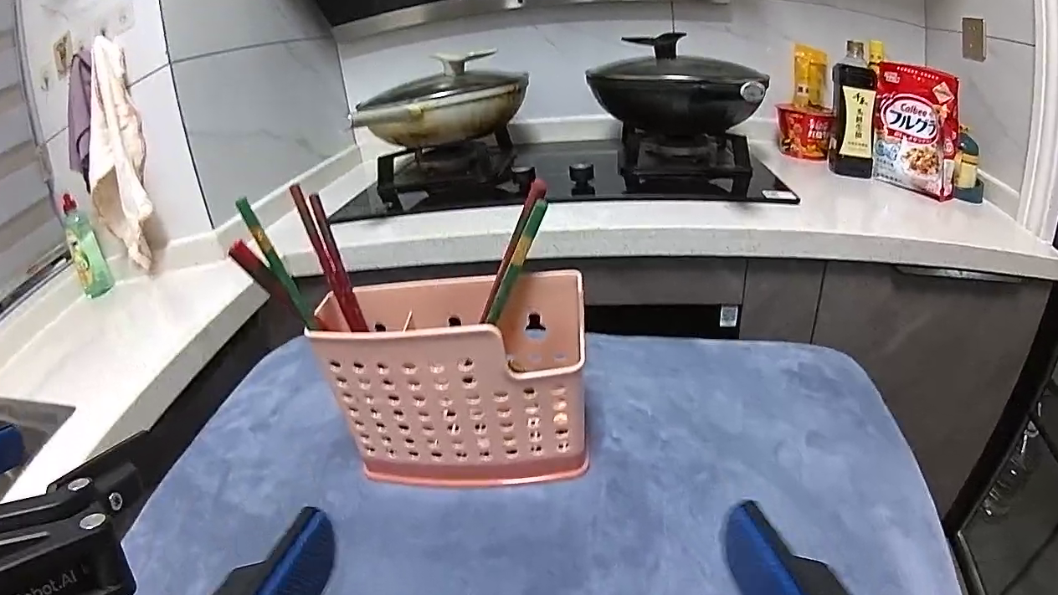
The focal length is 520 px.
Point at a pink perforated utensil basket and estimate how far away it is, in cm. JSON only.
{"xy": [442, 401], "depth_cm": 34.8}
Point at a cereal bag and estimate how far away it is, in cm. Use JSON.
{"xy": [916, 99], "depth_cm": 66.2}
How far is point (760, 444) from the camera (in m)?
0.397
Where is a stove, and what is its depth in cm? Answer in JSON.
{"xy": [633, 166], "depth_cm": 82.1}
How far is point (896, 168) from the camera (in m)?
0.743
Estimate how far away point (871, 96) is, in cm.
69.5
